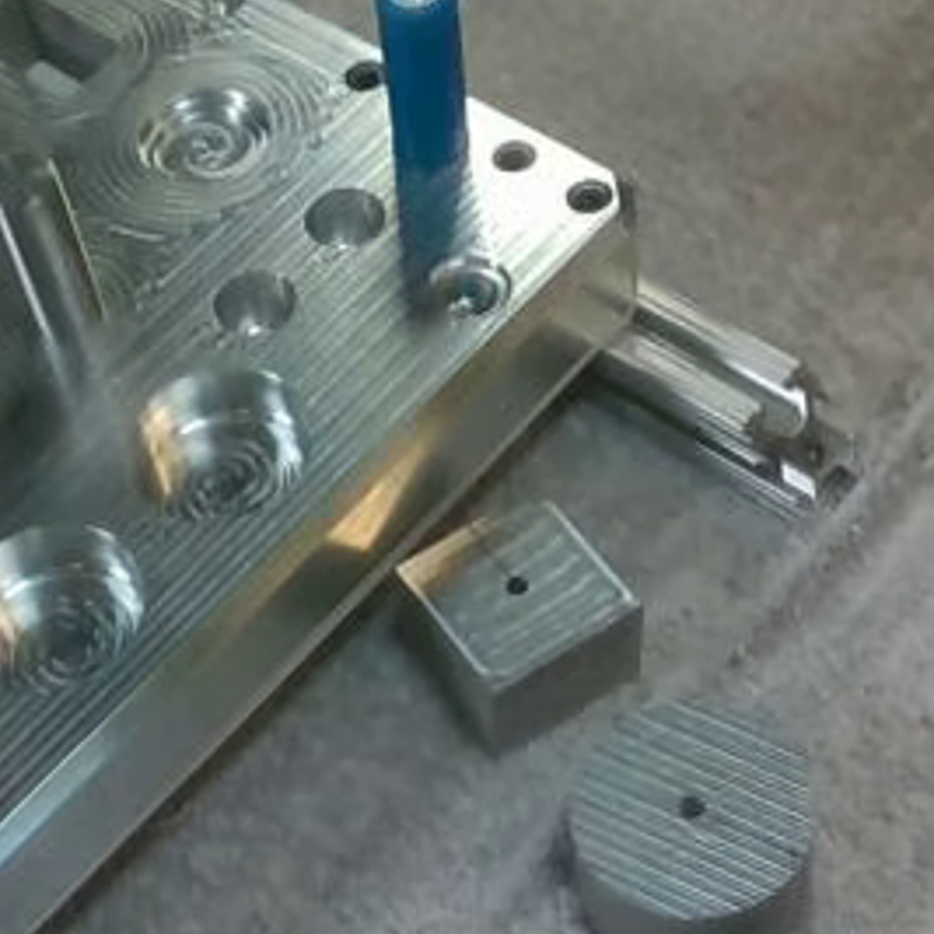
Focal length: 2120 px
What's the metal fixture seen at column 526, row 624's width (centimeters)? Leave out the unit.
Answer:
4.4
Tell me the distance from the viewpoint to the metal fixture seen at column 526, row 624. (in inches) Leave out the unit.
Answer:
18.0
